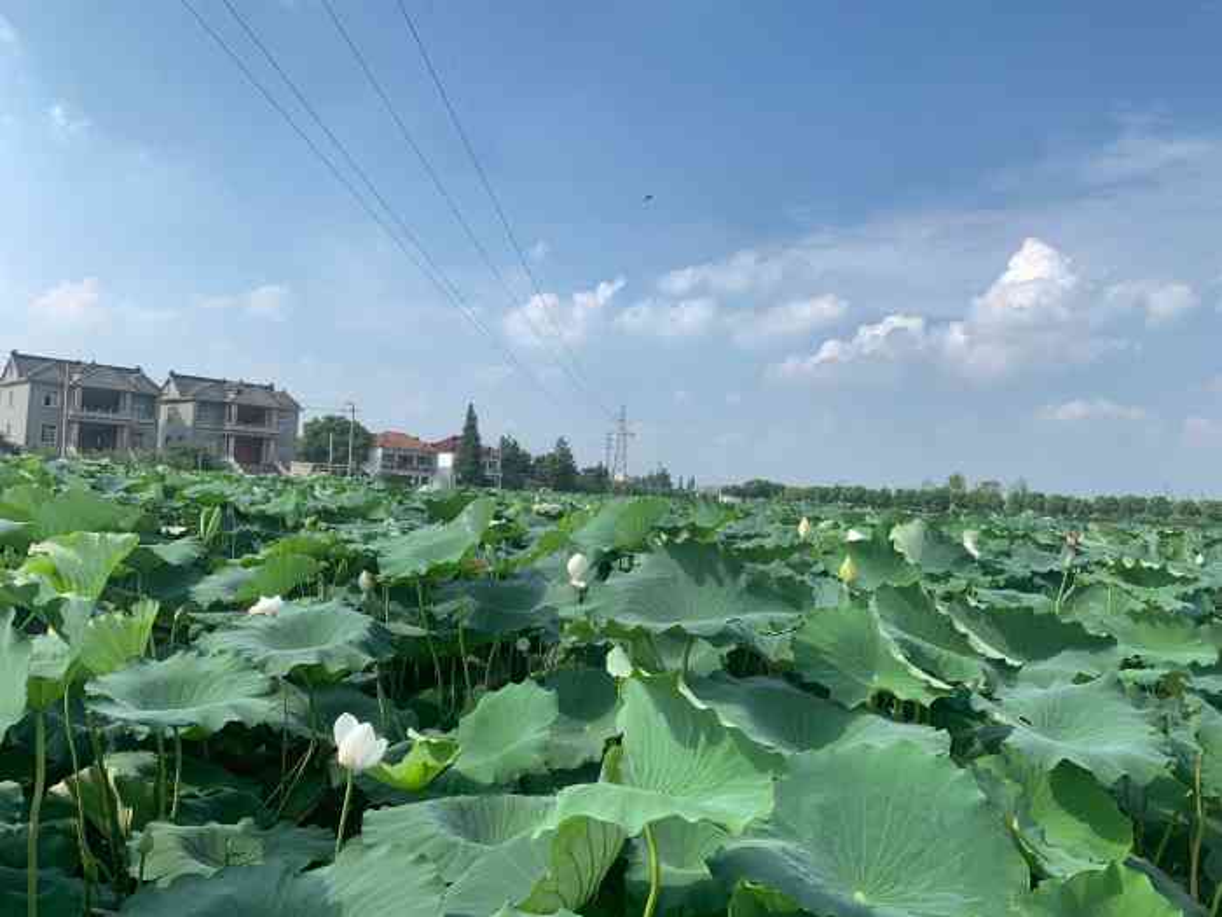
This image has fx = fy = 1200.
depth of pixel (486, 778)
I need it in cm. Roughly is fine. 266
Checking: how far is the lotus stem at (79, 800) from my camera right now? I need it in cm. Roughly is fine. 276
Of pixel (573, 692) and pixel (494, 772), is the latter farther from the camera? no
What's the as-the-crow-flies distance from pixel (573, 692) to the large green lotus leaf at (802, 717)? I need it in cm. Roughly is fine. 73
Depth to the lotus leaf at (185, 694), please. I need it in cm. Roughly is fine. 293
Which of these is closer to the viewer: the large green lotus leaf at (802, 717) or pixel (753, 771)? pixel (753, 771)
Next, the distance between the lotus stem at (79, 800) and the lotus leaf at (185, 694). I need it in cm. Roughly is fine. 33
